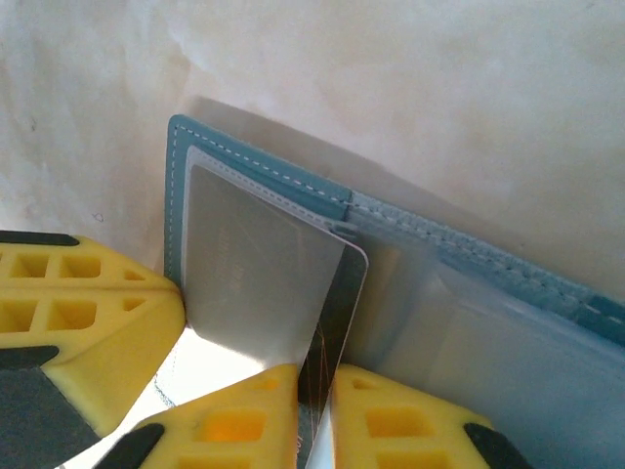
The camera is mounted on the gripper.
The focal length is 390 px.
Prompt: distance camera the spot at (513, 353)
Response: I'd say 6.8 centimeters.

Prompt: distance camera the spot at (29, 412)
Response: It's 8.8 centimeters away.

Prompt: Tell me the distance from the viewpoint to the spot at (149, 366).
Response: It's about 11.0 centimeters away.

